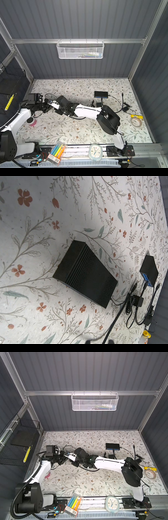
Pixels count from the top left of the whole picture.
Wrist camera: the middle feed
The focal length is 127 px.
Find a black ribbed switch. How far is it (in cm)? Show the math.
Position in the image: (86, 273)
Edge pixels: (78, 292), (98, 259)
Size in pixels = √((98 - 78)² + (292 - 259)²) = 39 px
Actual size ≈ 6.5 cm
Distance from the camera = focal length · actual size / size in pixels = 127 · 6.5 / 39 = 21.2 cm
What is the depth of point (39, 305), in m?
0.189
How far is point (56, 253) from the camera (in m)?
0.191
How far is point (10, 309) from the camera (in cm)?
16.0
